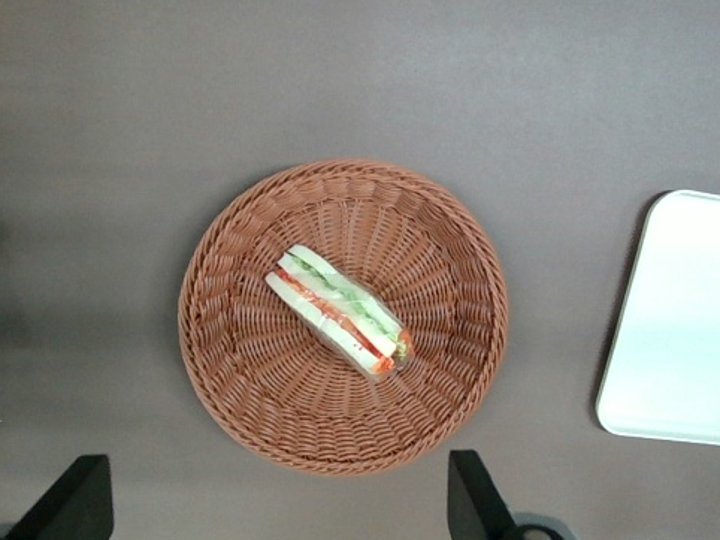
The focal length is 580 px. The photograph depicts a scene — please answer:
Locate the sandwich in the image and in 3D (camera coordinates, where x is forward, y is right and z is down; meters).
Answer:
(341, 313), at (0.480, -0.016, 0.036)

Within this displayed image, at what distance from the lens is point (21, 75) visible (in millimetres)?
492

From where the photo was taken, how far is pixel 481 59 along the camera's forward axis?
20.90 inches

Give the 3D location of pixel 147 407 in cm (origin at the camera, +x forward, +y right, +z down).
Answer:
(57.2, -21.2, 13.6)

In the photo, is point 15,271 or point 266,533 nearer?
point 15,271

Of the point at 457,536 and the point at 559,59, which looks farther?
the point at 559,59

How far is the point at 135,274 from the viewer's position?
54.1 cm

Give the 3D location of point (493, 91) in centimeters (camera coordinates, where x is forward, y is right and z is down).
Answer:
(53.9, 12.4, -16.6)

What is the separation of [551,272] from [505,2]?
0.855 ft

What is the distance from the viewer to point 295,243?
0.54 m

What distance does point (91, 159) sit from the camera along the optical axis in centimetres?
51.3

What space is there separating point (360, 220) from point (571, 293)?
0.23 m

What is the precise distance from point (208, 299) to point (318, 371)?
0.429 ft

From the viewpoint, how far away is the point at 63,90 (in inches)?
19.62

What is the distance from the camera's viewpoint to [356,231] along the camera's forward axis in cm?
54.1

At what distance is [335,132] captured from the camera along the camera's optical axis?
0.53 m

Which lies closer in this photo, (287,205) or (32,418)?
(287,205)

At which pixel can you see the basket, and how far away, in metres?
(247, 395), 0.553 metres

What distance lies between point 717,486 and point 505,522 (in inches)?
27.62
